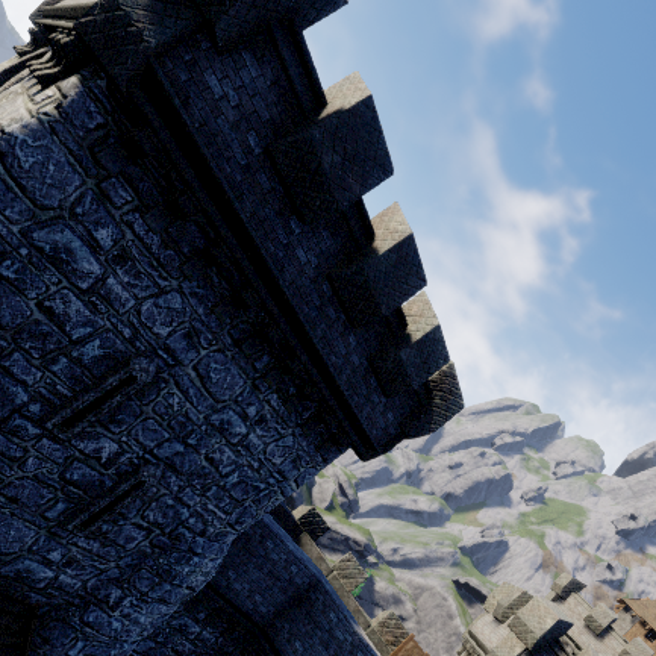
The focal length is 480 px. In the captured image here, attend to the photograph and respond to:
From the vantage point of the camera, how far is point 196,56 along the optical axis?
7.00 m

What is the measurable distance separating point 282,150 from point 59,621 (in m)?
11.1

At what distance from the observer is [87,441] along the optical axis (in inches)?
361

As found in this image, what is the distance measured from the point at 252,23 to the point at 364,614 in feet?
67.9

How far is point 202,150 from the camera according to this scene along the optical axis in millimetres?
7463

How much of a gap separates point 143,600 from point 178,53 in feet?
37.1

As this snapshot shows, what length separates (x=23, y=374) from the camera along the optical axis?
814 cm

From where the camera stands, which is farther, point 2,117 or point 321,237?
point 321,237

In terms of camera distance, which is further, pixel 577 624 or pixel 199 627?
pixel 577 624

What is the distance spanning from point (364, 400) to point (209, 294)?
466 centimetres

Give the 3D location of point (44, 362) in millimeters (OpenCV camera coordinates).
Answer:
(-4612, 628, 8214)

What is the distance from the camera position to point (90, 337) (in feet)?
27.5

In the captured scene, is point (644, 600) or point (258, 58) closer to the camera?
point (258, 58)

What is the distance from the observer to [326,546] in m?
73.5

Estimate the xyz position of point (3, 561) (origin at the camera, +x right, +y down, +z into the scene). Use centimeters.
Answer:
(-630, 460, 942)

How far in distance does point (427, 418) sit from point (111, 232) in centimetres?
875

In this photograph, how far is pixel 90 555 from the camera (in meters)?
10.4

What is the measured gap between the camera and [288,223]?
8681 millimetres

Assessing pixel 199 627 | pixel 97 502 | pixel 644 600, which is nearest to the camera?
pixel 97 502

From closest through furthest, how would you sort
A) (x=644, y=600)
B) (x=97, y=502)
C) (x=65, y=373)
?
(x=65, y=373) → (x=97, y=502) → (x=644, y=600)

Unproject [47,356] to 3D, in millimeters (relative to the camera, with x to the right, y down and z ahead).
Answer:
(-4549, 528, 8197)

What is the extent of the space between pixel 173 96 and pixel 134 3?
105 centimetres

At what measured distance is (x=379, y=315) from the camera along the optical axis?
10.0m
